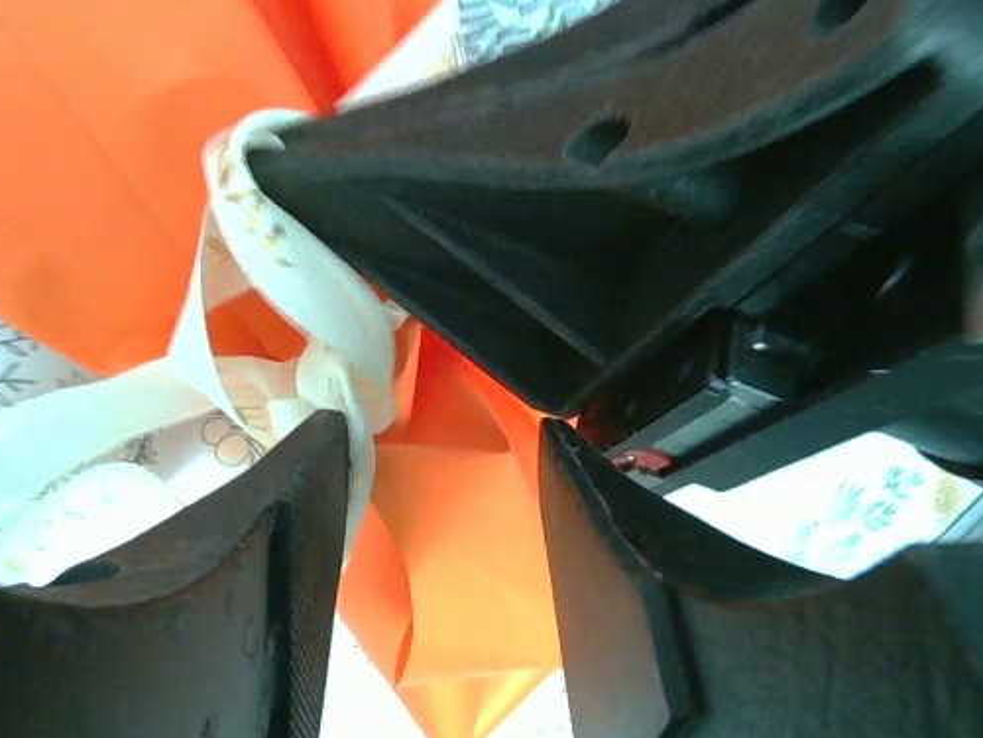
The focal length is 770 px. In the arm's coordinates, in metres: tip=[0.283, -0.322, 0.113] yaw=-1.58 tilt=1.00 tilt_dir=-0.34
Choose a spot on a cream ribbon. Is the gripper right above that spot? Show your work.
Cream ribbon: at (232, 233)
Where the gripper would land: (395, 422)
Offset right in the image ≈ -0.039 m
Offset up in the image ≈ 0.036 m
Image right, in the arm's axes = (cos(yaw), sin(yaw)) = (cos(-1.58), sin(-1.58)) = (-0.009, -1.000)
Image up, in the arm's axes = (-sin(yaw), cos(yaw)) = (1.000, -0.009)
Move = offset right · image right + offset up · image up = -0.039 · (-0.009, -1.000) + 0.036 · (1.000, -0.009) = (0.036, 0.039) m
Goal = tip + move = (0.283, -0.322) + (0.036, 0.039) = (0.319, -0.283) m
Length of the move = √(0.036² + 0.039²) = 0.053 m
Lined up (within 0.02 m)? 0.053 ≥ 0.02, so no
